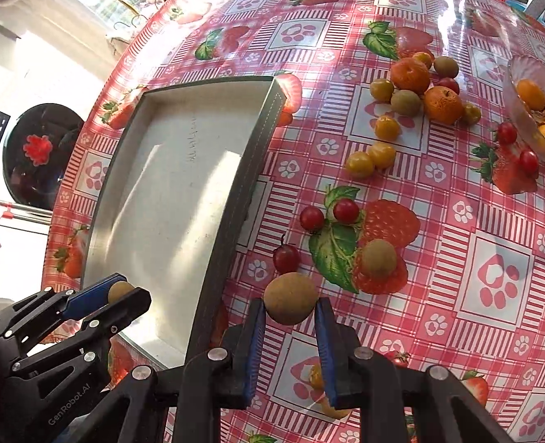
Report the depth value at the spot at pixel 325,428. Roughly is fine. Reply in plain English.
The camera depth at the spot at pixel 325,428 is 17 centimeters.
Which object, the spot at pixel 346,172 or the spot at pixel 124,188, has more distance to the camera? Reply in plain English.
When the spot at pixel 346,172 and the spot at pixel 124,188 are compared by camera distance, the farther is the spot at pixel 124,188.
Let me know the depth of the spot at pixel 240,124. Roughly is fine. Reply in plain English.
The camera depth at the spot at pixel 240,124 is 25 centimeters.
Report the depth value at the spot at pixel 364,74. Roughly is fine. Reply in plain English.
The z-distance from the camera to the spot at pixel 364,74 is 22 centimeters.
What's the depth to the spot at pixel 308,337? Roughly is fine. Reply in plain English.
The estimated depth of the spot at pixel 308,337 from the camera is 19 centimeters.
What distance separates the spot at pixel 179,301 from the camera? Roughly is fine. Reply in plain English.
The picture puts the spot at pixel 179,301 at a depth of 24 centimeters.
